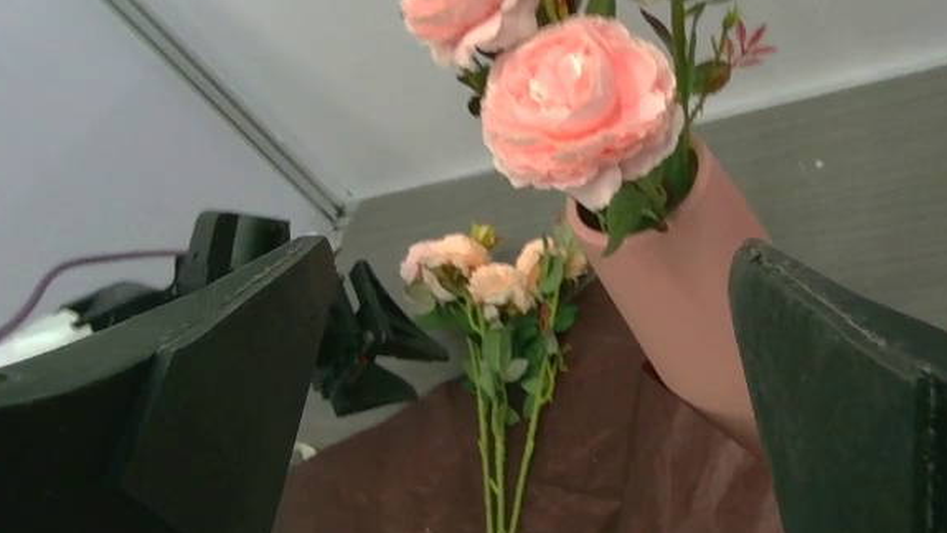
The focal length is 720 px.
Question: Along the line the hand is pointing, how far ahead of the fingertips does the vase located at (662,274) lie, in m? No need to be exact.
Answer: approx. 0.12 m

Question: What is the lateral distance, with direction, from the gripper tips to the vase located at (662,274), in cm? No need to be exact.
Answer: right by 7 cm

